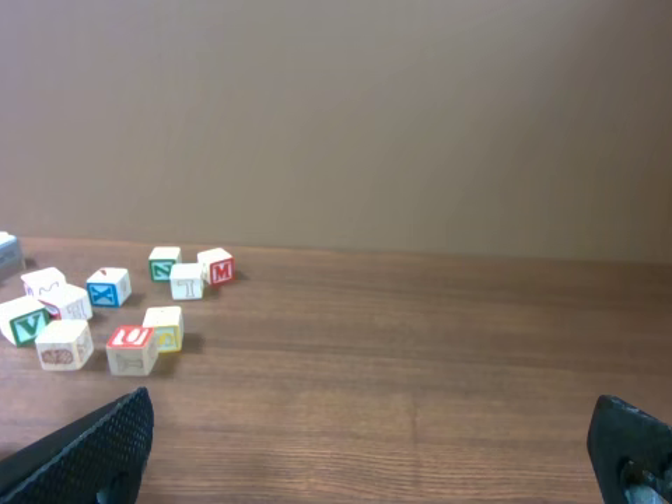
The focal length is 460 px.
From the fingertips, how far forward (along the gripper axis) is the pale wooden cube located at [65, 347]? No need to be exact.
Around 23 centimetres to go.
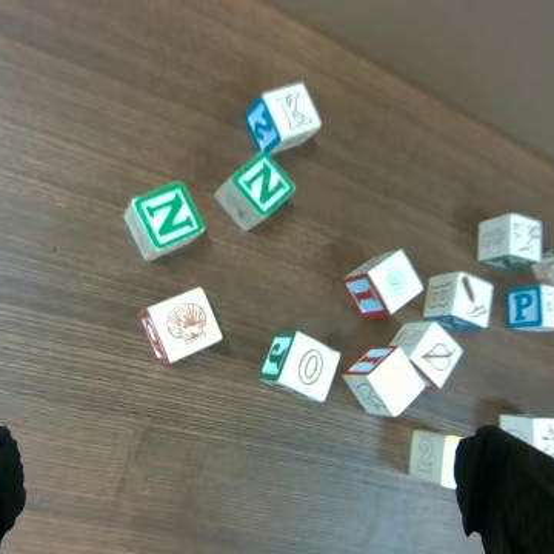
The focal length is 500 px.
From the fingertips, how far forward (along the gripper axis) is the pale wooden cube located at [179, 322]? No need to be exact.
Around 14 centimetres to go.
